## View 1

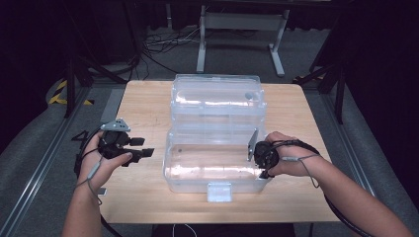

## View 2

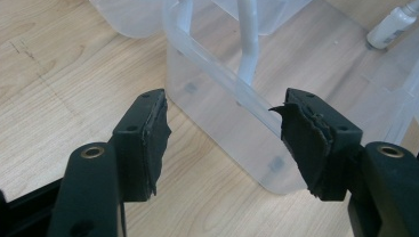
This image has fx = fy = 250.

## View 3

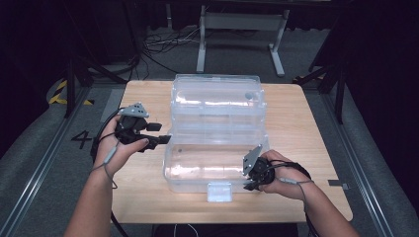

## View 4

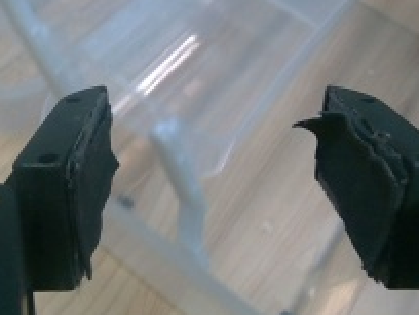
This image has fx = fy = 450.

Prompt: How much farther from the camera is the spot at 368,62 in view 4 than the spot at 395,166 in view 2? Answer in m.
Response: 0.302m

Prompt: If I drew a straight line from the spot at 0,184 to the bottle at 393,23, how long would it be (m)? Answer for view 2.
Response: 0.460m

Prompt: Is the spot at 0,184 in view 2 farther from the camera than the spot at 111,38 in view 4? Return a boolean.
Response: False

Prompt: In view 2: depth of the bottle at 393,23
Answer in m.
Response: 0.318m

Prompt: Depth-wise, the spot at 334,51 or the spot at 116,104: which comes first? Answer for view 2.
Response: The spot at 116,104

